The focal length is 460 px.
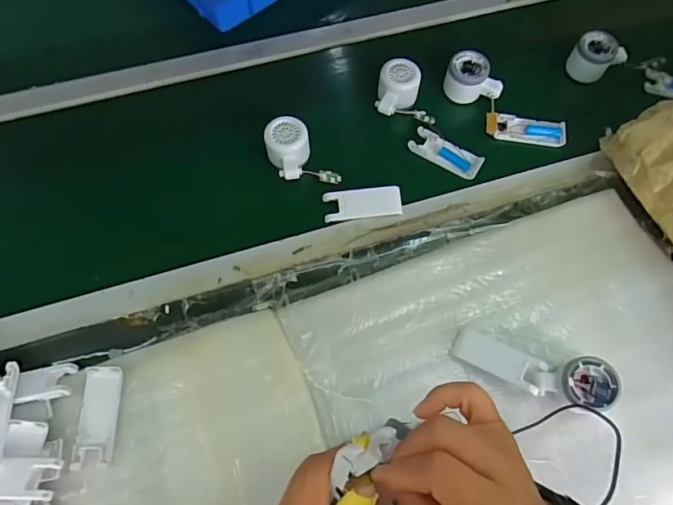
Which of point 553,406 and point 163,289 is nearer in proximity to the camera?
point 553,406

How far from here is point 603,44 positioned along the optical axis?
2.199ft

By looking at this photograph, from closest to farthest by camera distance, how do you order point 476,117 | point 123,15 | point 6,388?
point 6,388 < point 476,117 < point 123,15

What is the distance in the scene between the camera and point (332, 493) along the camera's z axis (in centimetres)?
25.2

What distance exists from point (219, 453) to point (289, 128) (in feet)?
1.33

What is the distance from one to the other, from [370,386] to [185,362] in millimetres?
216

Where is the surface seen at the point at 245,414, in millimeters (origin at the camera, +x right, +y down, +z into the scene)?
(-101, 181, 517)

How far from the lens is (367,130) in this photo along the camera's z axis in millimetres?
700

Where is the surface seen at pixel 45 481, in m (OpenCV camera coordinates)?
(-0.301, 0.238, 0.488)

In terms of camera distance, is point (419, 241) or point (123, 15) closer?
point (419, 241)

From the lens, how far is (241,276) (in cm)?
58.8

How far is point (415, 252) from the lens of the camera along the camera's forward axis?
1.964 ft

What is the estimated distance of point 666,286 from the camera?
0.55 metres

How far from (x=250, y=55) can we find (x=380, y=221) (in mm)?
362

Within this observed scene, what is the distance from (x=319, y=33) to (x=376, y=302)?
464 millimetres

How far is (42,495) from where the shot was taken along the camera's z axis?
18.41 inches

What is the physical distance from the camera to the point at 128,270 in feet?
2.50

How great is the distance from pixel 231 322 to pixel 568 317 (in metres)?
0.41

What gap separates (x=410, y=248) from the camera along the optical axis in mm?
598

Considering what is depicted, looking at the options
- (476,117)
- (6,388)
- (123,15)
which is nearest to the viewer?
(6,388)

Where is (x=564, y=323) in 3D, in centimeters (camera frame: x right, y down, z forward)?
(27.6, 8.5, 54.7)

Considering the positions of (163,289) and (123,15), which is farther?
(123,15)

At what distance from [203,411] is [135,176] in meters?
0.40
